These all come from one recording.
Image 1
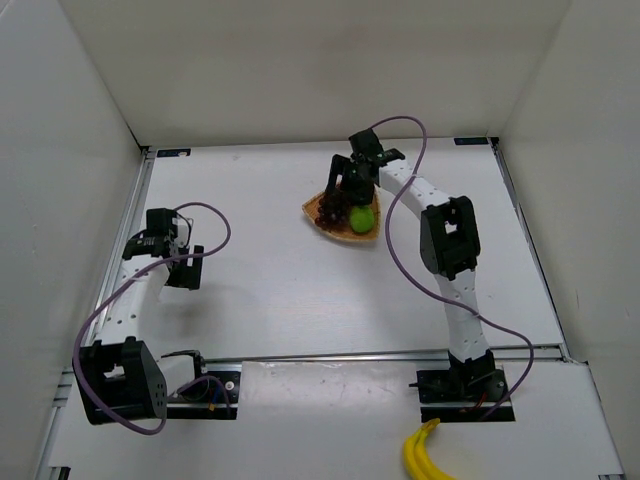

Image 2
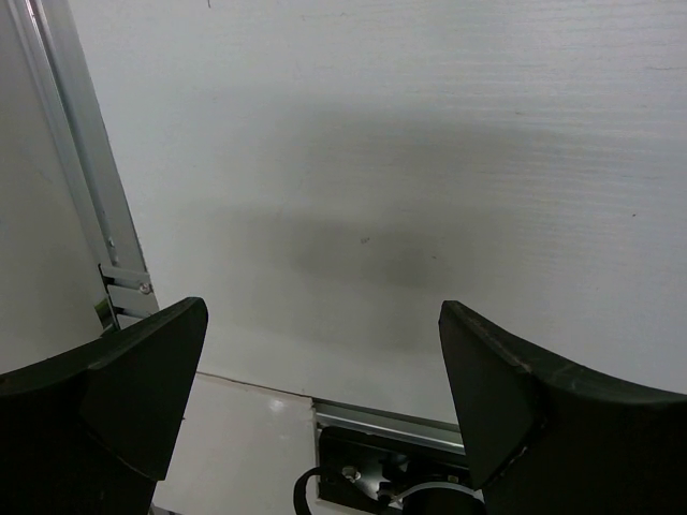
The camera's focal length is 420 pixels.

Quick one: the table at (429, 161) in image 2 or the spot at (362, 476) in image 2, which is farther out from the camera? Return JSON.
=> {"result": "spot at (362, 476) in image 2"}
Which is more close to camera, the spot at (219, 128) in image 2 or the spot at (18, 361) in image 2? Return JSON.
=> {"result": "spot at (219, 128) in image 2"}
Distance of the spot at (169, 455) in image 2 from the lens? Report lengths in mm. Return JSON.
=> {"result_mm": 121}
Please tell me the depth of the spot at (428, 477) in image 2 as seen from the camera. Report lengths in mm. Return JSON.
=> {"result_mm": 293}
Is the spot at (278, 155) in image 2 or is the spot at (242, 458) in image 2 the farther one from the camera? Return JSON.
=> {"result": "spot at (242, 458) in image 2"}
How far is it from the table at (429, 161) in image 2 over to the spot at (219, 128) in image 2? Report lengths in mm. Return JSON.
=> {"result_mm": 112}
